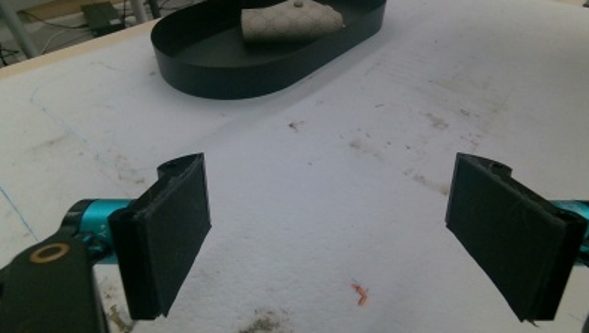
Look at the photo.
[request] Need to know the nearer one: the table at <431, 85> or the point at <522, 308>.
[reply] the point at <522, 308>
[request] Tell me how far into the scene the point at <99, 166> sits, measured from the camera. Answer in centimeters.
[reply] 22.0 cm
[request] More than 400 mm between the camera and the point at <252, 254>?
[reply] no
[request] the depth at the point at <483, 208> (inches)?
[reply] 3.5 in
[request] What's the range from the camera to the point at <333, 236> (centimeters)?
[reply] 18.2 cm
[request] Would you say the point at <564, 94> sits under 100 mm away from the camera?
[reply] no
